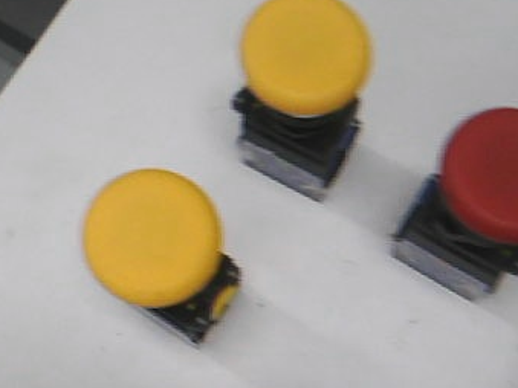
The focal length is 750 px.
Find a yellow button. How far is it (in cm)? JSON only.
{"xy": [306, 55], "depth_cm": 21.3}
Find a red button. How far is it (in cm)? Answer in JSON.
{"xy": [511, 165], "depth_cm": 20.4}
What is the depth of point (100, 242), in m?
0.201
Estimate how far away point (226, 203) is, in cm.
28.1
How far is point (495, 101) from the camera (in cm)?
29.0
